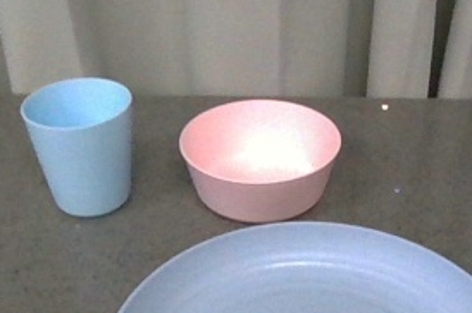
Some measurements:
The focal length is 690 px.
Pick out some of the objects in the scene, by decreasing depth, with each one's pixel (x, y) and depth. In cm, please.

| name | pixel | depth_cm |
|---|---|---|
| pink bowl | [250, 160] | 56.0 |
| light blue cup | [107, 121] | 45.7 |

